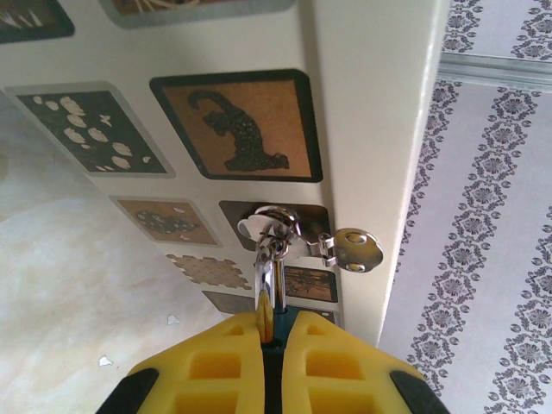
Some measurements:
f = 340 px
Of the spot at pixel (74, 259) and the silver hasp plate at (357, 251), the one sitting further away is the spot at pixel (74, 259).
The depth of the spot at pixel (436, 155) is 67 cm.
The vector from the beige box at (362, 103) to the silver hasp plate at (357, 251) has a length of 4 cm.
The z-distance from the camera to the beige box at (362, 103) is 4 cm.
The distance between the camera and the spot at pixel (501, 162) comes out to 63 cm.
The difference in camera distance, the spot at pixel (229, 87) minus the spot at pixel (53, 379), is -11 cm.
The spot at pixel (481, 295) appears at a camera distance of 60 cm.
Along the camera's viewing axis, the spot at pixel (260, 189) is 7 cm out.
